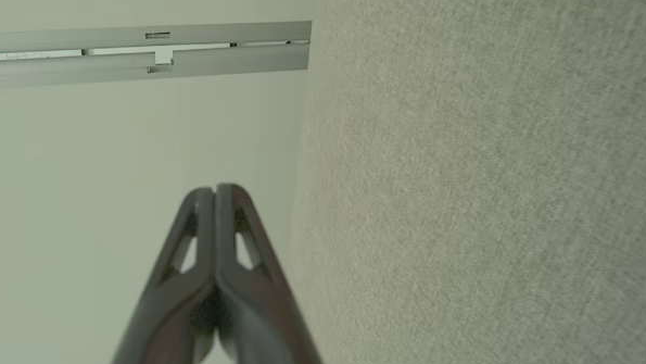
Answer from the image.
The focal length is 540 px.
> What is the depth value of point 619,278?
172 mm
> Estimate the real-world distance between point 412,302 and point 252,296.
215 mm
> point 3,304 vs point 426,179, which is further away
point 3,304
> How much is the distance from point 3,304 to point 399,96?
906 mm
> Which of point 412,302 or point 252,296 is the shorter distance from the camera?
point 252,296
